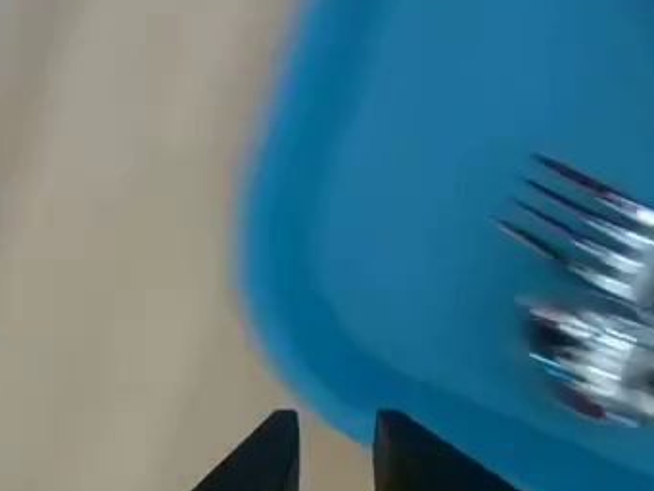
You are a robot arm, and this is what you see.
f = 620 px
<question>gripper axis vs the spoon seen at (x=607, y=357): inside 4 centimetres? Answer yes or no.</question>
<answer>No.</answer>
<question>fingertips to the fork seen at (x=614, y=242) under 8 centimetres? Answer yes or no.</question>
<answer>No.</answer>
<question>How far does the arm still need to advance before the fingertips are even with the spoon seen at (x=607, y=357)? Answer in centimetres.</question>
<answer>8.2 centimetres in the pointing direction.</answer>
